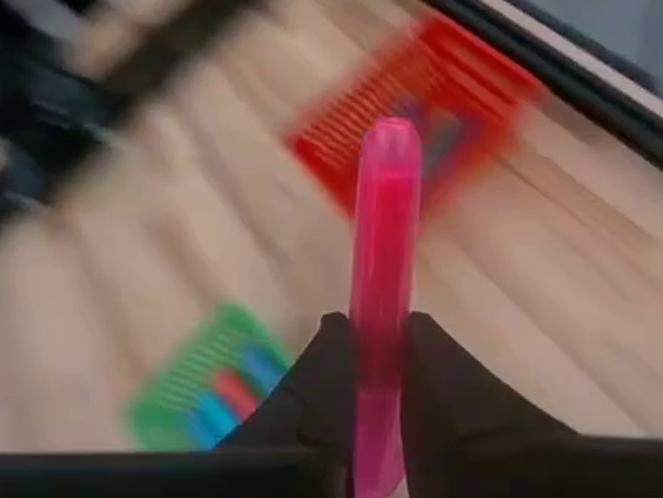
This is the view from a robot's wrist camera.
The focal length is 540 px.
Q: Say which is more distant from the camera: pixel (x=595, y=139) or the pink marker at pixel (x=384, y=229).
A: Pixel (x=595, y=139)
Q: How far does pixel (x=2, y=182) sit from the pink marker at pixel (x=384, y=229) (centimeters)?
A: About 60.0cm
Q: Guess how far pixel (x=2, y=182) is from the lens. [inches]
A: About 22.4in
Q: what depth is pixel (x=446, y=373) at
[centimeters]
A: About 7.8cm
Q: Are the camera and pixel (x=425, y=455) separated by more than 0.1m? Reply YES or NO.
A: NO
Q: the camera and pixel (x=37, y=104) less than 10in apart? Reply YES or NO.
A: NO
